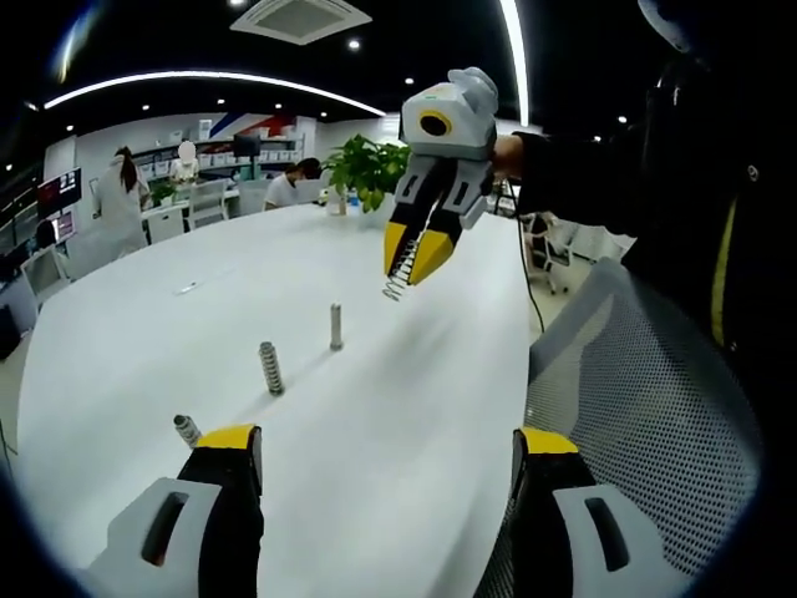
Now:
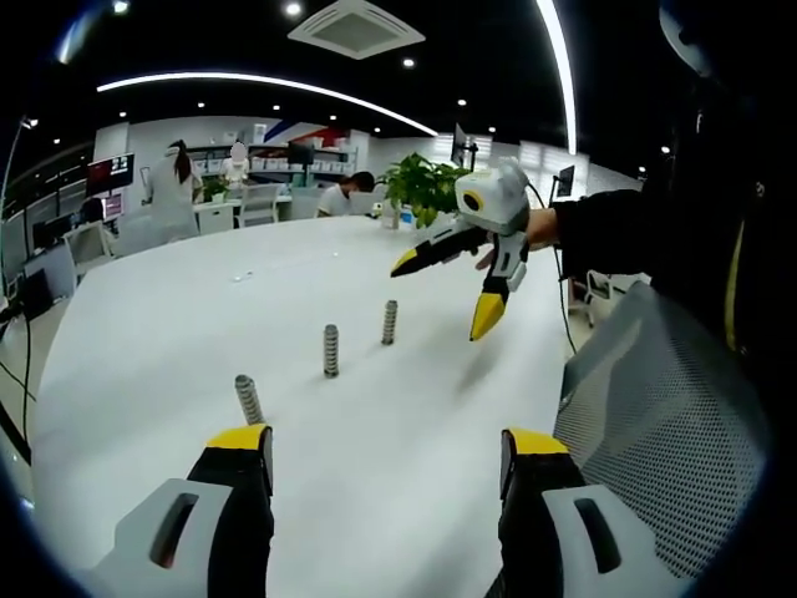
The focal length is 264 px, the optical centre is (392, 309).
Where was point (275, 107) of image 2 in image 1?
[220, 101]
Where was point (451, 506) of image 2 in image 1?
[420, 526]
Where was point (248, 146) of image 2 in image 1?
[195, 143]
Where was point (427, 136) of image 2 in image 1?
[375, 117]
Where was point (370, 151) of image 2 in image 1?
[317, 136]
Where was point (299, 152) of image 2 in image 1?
[245, 145]
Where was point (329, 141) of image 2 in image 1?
[275, 130]
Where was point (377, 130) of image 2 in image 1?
[324, 114]
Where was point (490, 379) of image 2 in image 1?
[449, 376]
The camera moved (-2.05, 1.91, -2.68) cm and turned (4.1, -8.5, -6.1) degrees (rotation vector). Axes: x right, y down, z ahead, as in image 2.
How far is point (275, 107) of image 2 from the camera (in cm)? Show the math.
Match in image 1: (220, 101)
Lens distortion: too large to triangulate
Estimated depth ≈ 403.2 cm
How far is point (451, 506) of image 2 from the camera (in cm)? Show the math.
Match in image 1: (420, 526)
Lens distortion: too large to triangulate
Estimated depth ≈ 15.0 cm
